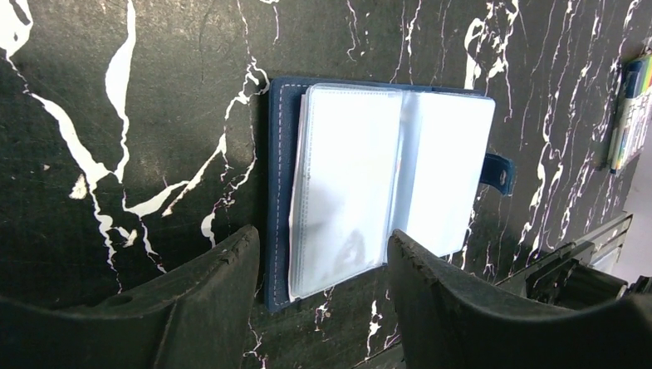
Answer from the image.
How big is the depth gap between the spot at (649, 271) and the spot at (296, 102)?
~46.5 centimetres
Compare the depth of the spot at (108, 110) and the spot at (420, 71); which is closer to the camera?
the spot at (108, 110)
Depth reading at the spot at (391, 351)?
~25.2 centimetres
